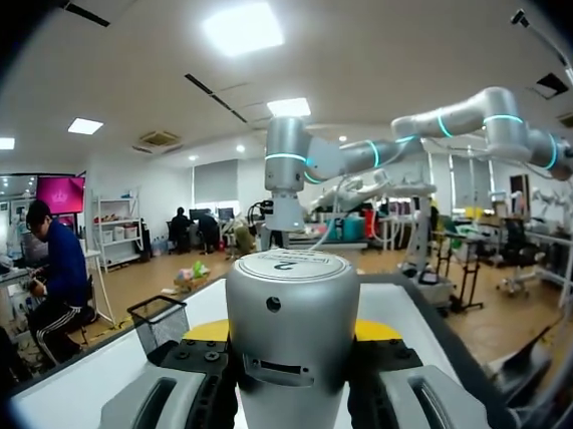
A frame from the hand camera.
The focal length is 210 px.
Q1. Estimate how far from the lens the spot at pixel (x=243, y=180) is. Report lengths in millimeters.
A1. 5307 millimeters

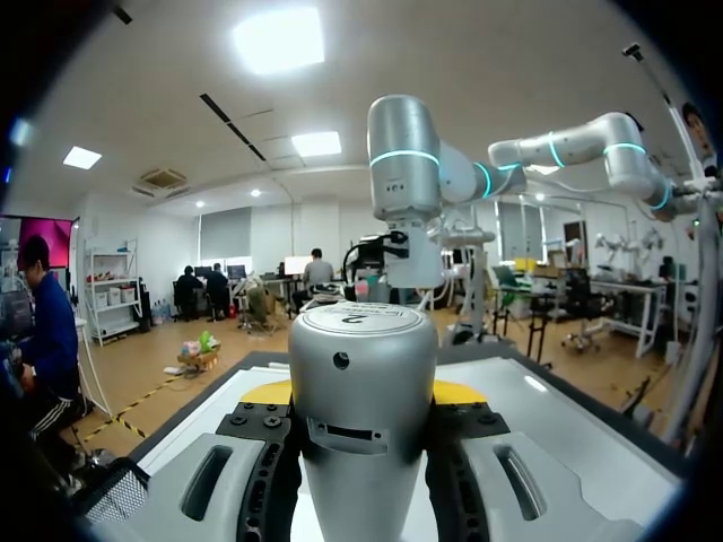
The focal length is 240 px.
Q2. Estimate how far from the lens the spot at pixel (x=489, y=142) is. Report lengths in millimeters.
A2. 2597 millimeters

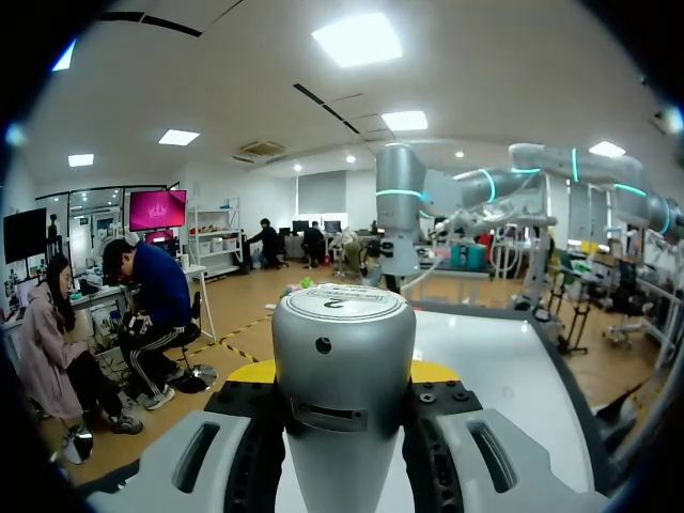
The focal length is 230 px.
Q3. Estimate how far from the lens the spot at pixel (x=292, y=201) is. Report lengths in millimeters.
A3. 5843 millimeters

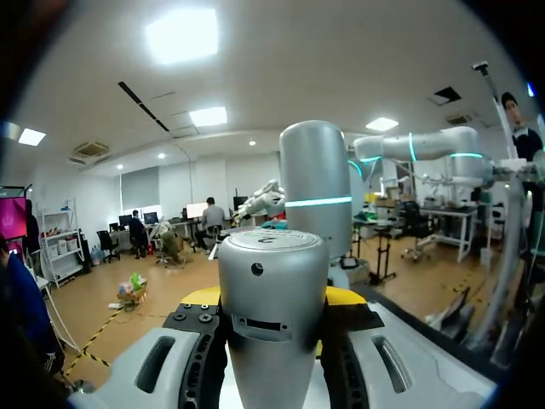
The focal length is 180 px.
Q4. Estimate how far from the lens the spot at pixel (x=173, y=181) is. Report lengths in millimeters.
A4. 4302 millimeters

